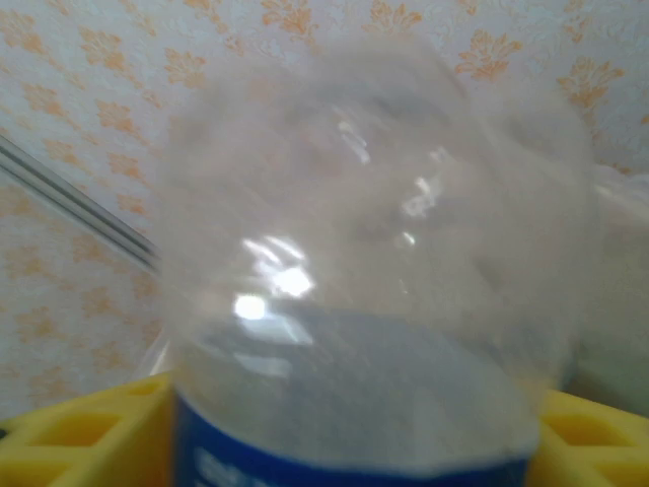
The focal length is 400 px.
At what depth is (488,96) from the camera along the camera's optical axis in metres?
0.39

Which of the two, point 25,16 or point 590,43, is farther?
point 25,16

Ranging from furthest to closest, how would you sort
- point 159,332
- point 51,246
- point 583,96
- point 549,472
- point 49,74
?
point 159,332
point 51,246
point 49,74
point 583,96
point 549,472

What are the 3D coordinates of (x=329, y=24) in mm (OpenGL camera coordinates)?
(0, 200, -366)

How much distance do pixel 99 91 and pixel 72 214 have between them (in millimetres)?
265

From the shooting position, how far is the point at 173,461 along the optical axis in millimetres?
71

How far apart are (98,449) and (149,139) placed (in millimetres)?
539

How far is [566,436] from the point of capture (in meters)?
0.07

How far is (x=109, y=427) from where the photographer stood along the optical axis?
2.75 inches

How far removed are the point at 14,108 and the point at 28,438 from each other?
0.63m

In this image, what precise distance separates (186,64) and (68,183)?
0.35 m

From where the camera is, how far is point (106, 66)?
1.466ft

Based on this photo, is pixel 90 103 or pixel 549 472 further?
pixel 90 103

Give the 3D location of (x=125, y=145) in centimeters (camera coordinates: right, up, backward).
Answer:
(-28.2, 13.1, -54.7)

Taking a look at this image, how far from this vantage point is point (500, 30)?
1.122ft

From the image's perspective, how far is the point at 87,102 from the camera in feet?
1.63

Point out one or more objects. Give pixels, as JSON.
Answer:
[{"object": "clear blue-labelled bottle", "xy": [375, 254]}]

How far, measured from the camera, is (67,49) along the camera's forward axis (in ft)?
1.44
